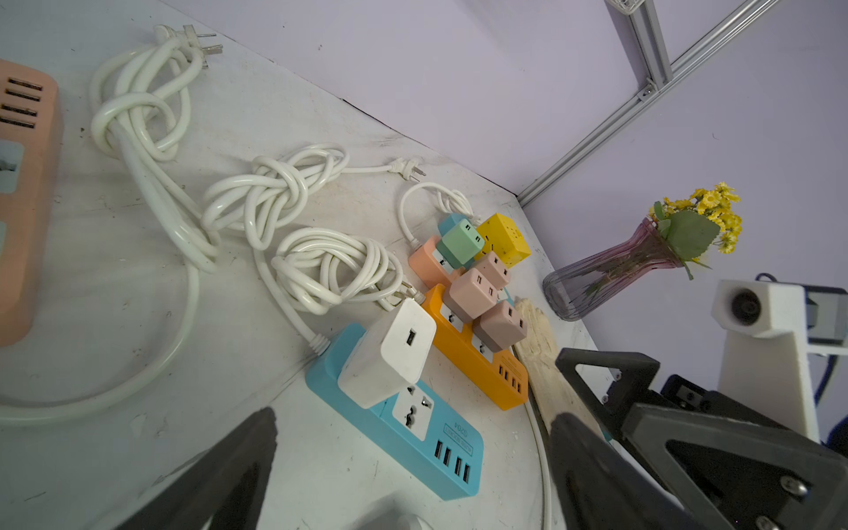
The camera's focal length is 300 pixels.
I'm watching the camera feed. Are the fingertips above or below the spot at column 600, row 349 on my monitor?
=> The fingertips appear below the spot at column 600, row 349 in the photo.
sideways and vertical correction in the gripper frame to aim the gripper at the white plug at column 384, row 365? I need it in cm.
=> The sideways and vertical offset from the gripper's axis to the white plug at column 384, row 365 is 2.0 centimetres to the left and 4.4 centimetres down.
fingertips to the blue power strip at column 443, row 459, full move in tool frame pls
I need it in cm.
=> The hand-frame displacement from the fingertips to the blue power strip at column 443, row 459 is 2.0 centimetres to the right, 14.4 centimetres down and 7.8 centimetres forward.
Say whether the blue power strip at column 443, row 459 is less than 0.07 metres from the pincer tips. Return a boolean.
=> False
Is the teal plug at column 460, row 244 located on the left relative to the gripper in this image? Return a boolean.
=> False
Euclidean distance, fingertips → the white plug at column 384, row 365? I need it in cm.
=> Right now, the white plug at column 384, row 365 is 8.5 centimetres from the gripper tips.
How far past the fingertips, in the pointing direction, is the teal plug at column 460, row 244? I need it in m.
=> Measured along the approach axis, the fingertips are short of the teal plug at column 460, row 244 by 0.272 metres.
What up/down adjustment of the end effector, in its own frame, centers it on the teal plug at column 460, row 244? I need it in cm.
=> In the gripper frame, the vertical correction needed to align with the teal plug at column 460, row 244 is 5.9 centimetres down.
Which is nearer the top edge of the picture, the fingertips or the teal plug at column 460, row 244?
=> The teal plug at column 460, row 244 is closer to the top edge than the fingertips.
